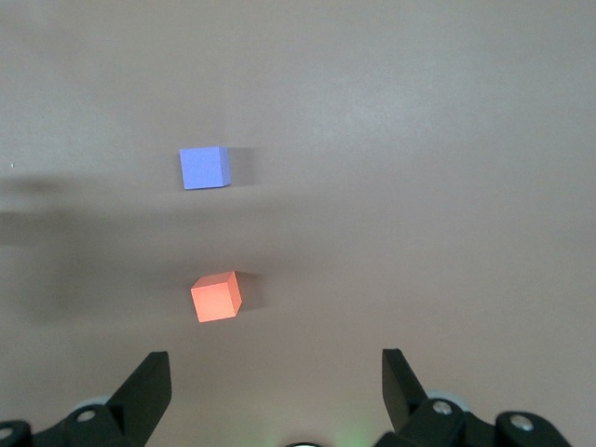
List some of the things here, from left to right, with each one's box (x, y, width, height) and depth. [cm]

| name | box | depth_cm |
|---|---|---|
| blue cube | [180, 146, 51, 44] | 53.4 |
| orange cube | [191, 271, 51, 51] | 58.0 |

